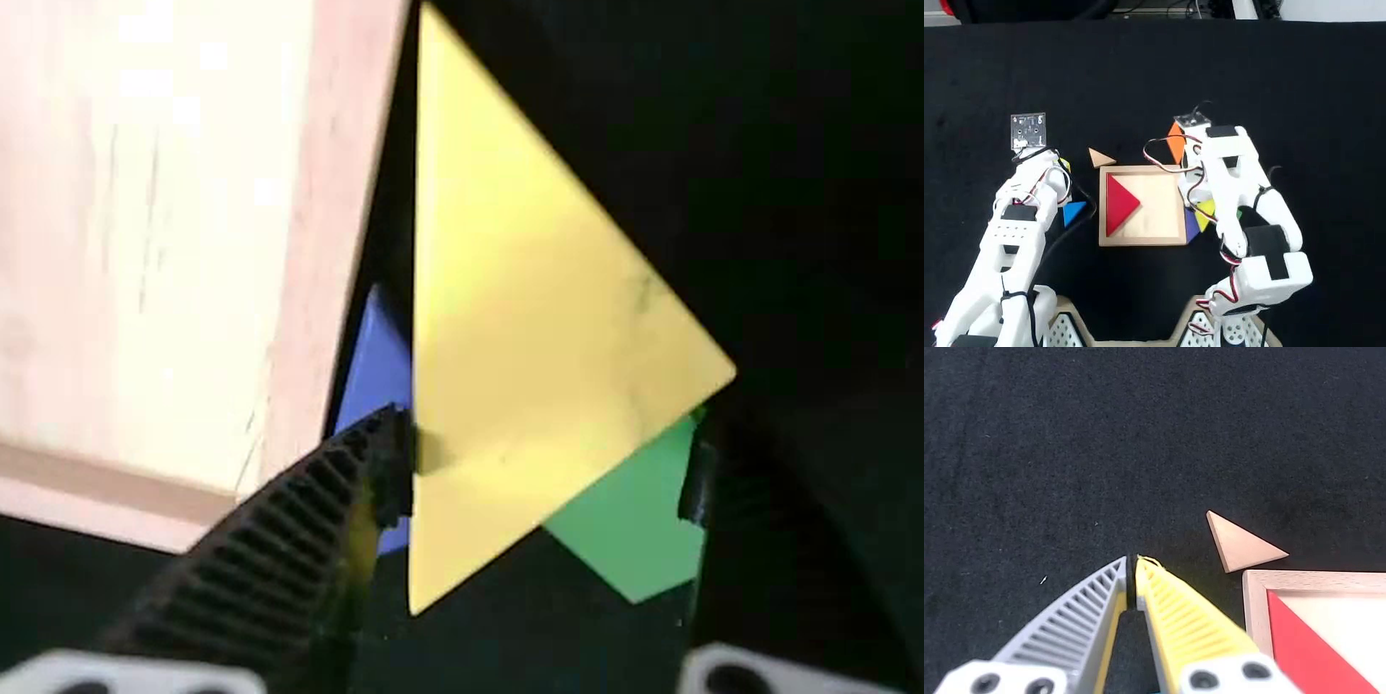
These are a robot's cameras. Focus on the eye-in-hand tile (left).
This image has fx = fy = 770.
**how much farther is pixel (588, 626) compared to pixel (47, 27)**
2.9 in

**how much farther is pixel (394, 279) compared to pixel (693, 5)**
1.1 in

**Give me the depth of pixel (431, 414).**
4.8 in

